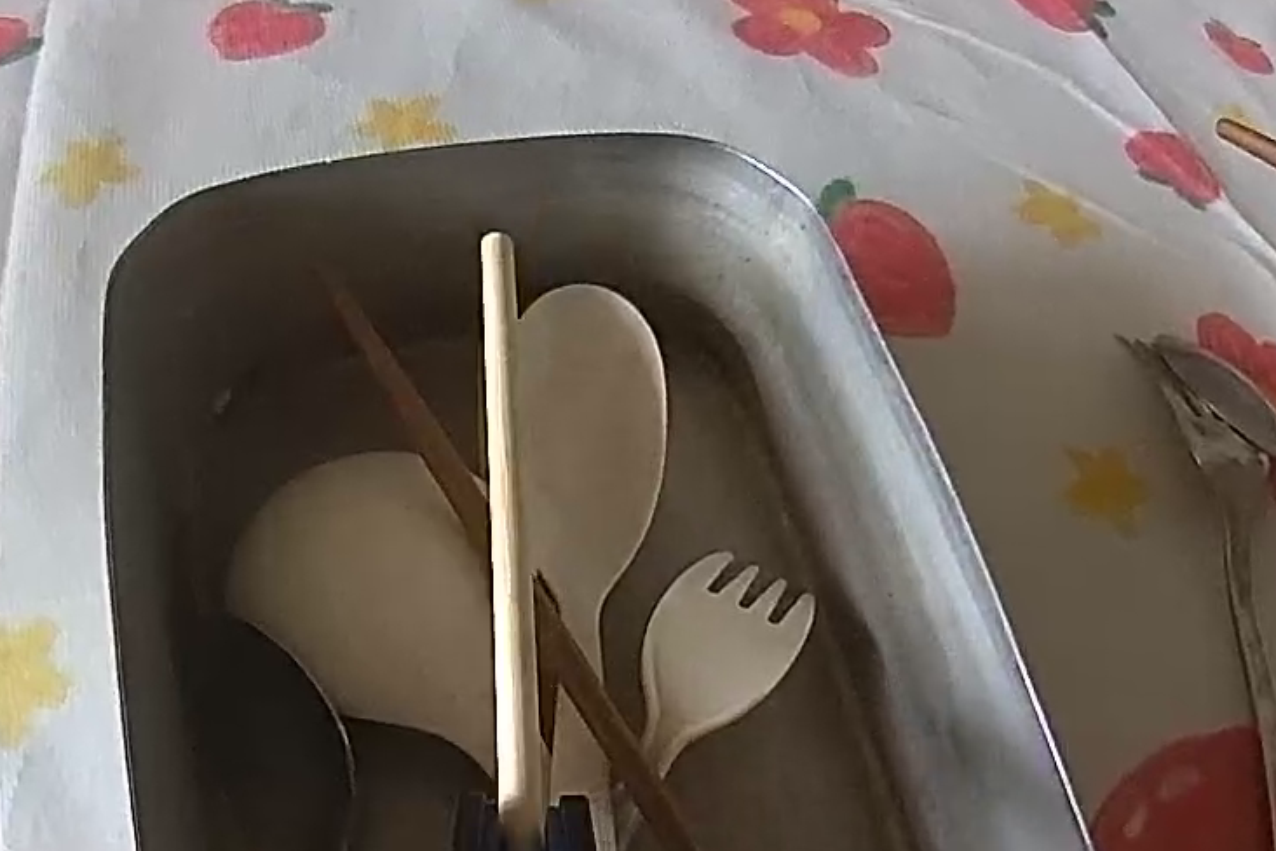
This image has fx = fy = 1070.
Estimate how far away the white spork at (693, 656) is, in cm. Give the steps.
True size ≈ 2.2 cm
Opposite edges: (647, 623), (759, 703)
Apparent size = sqrt((759 - 647)^2 + (703 - 623)^2) = 138 px
Depth = focal length * true size / apparent size = 1070 * 2.2 / 138 = 17.1 cm
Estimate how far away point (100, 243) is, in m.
0.23
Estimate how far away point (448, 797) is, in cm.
17.8
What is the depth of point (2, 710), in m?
0.18
